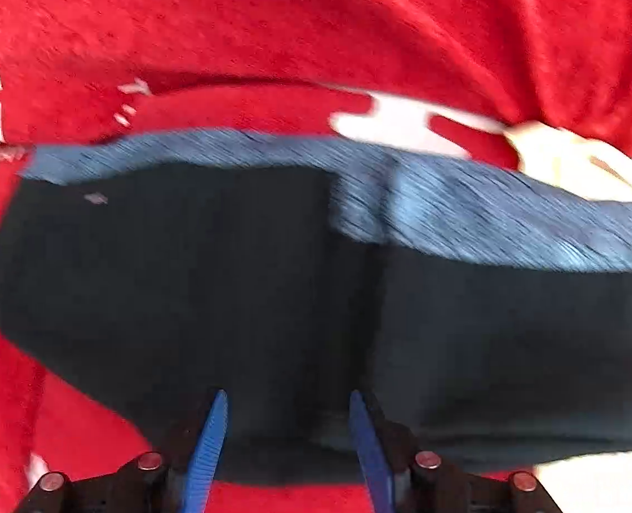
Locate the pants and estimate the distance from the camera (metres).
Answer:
(295,292), 0.173 metres

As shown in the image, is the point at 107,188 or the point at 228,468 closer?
the point at 228,468

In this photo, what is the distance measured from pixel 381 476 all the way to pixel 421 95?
0.22 meters

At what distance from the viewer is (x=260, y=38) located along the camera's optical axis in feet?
0.62

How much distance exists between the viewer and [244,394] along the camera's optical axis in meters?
0.16

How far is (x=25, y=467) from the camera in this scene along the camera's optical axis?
0.16 meters

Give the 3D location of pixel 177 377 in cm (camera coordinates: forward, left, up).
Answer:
(16.7, 7.5, -6.5)

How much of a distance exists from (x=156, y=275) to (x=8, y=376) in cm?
18.5

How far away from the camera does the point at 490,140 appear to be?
0.23 meters

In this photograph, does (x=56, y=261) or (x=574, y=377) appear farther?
(x=56, y=261)

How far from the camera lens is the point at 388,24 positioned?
6.44 inches

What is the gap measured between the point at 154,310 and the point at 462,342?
170 millimetres

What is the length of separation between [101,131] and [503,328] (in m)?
0.35

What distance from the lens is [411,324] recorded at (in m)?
0.16

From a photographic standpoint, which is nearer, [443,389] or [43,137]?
[443,389]

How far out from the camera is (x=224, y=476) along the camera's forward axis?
0.15 metres

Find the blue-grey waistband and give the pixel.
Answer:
(489, 209)

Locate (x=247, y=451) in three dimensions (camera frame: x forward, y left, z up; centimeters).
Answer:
(14.8, 3.3, -9.7)

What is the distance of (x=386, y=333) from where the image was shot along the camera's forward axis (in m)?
0.15
